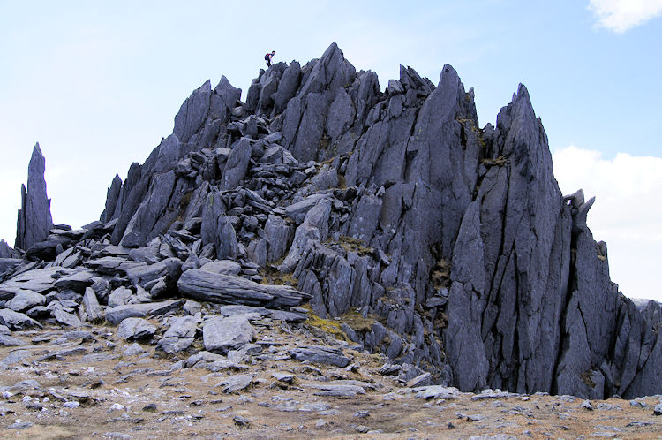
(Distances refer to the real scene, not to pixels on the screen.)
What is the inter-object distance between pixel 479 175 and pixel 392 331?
2144 centimetres

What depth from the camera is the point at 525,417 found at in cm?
1412

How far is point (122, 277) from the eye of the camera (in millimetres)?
33500

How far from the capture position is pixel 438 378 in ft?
118

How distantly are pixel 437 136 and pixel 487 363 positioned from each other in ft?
72.4

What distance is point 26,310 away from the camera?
2825 cm

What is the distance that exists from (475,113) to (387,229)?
20353mm

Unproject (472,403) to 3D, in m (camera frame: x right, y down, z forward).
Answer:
(5.04, 6.52, 16.73)

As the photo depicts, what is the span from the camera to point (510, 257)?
44.6 metres

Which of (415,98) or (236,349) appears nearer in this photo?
(236,349)

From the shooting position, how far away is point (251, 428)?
43.6 ft

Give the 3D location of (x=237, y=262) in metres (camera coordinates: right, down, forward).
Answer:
(-6.66, 3.06, 33.62)

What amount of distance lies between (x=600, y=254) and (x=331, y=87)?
35.7 m

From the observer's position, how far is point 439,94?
159 ft

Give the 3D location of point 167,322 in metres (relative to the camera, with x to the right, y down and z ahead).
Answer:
(-9.07, 5.65, 26.05)

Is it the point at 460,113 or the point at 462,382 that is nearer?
the point at 462,382

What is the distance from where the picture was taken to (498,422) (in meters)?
13.4

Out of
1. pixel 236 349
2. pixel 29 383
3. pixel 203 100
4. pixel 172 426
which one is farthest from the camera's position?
pixel 203 100

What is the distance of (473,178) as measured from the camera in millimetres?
47312

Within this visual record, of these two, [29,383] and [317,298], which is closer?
[29,383]

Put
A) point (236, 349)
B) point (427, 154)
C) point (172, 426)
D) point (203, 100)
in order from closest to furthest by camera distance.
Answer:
point (172, 426) → point (236, 349) → point (427, 154) → point (203, 100)

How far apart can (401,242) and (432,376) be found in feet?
39.3

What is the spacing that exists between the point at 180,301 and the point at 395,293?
17034 millimetres
